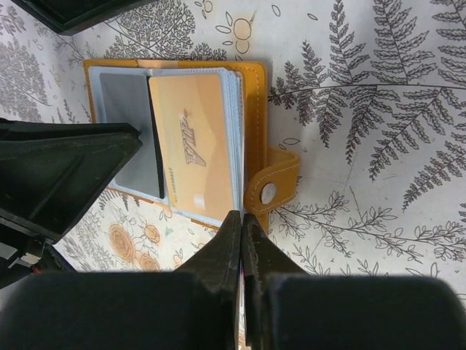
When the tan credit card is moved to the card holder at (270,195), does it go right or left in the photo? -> right
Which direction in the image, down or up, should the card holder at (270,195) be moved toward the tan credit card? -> up
